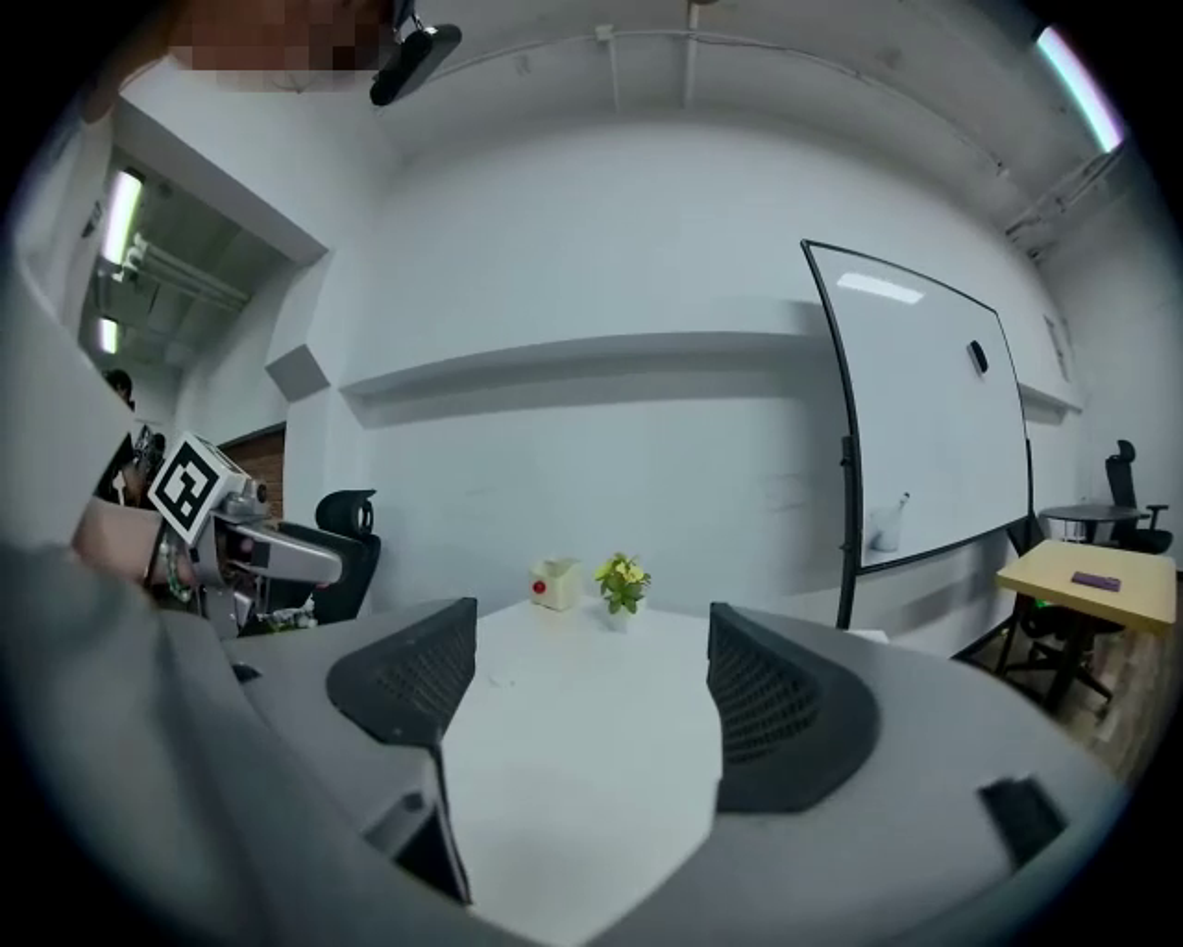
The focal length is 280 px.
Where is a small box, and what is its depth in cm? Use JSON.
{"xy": [557, 587], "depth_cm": 65.5}
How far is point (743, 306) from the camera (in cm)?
78.0
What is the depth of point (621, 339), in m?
0.841
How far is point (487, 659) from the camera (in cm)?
41.0
